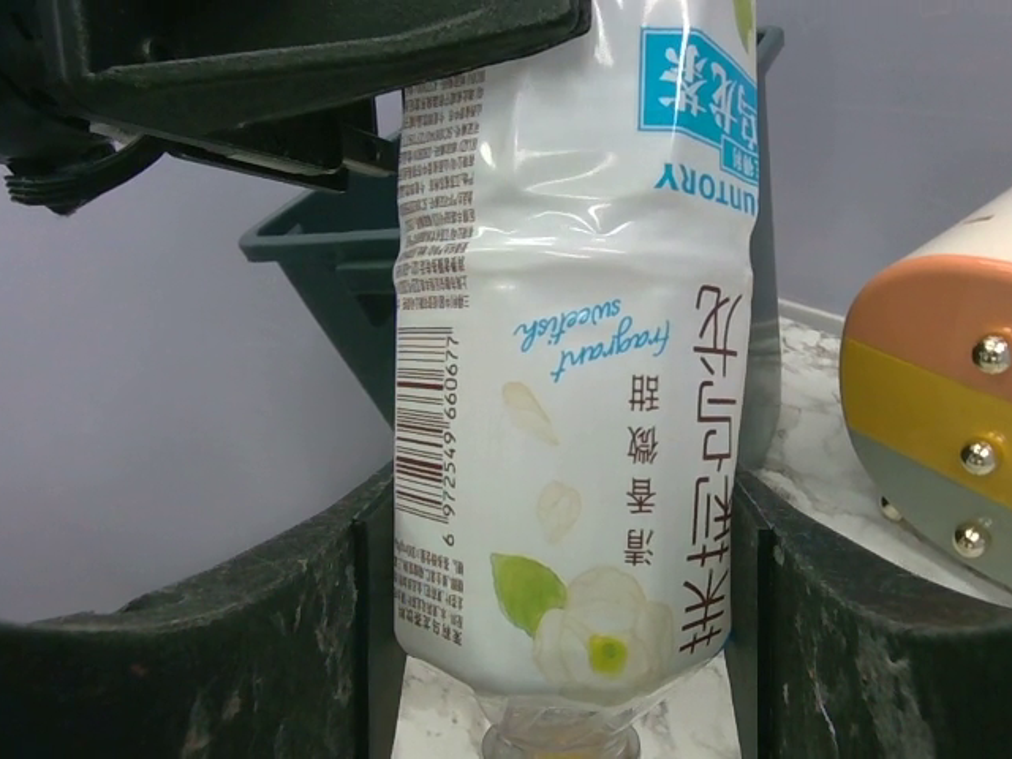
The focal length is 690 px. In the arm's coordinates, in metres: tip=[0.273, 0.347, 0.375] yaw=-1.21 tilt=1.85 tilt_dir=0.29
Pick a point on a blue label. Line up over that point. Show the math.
Blue label: at (698, 90)
Where the gripper would land: (566, 468)
Error right in the picture ≈ 0.041 m
Error up in the picture ≈ -0.005 m, ignoring height (the point only appears above the landing spot because of the viewpoint)
Picture right, in the arm's axes = (cos(yaw), sin(yaw)) = (cos(-1.21), sin(-1.21)) = (0.353, -0.936)
Picture up, in the arm's axes = (-sin(yaw), cos(yaw)) = (0.936, 0.353)
Move = error right × picture right + error up × picture up = 0.041 × (0.353, -0.936) + (-0.005) × (0.936, 0.353) = (0.010, -0.040) m
Target = tip + move = (0.273, 0.347) + (0.010, -0.040) = (0.283, 0.307) m
Distance to move = √(0.010² + (-0.040)²) = 0.041 m
Already lined up (within 0.02 m)? 0.041 ≥ 0.02, so no
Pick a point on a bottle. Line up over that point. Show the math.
Bottle: at (581, 169)
Where the gripper would land: (566, 468)
Error right in the picture ≈ 0.022 m
Error up in the picture ≈ -0.014 m, ignoring height (the point only appears above the landing spot because of the viewpoint)
Picture right, in the arm's axes = (cos(yaw), sin(yaw)) = (cos(-1.21), sin(-1.21)) = (0.353, -0.936)
Picture up, in the arm's axes = (-sin(yaw), cos(yaw)) = (0.936, 0.353)
Move = error right × picture right + error up × picture up = 0.022 × (0.353, -0.936) + (-0.014) × (0.936, 0.353) = (-0.005, -0.026) m
Target = tip + move = (0.273, 0.347) + (-0.005, -0.026) = (0.268, 0.321) m
Distance to move = √((-0.005)² + (-0.026)²) = 0.026 m
Already lined up (within 0.02 m)? 0.026 ≥ 0.02, so no
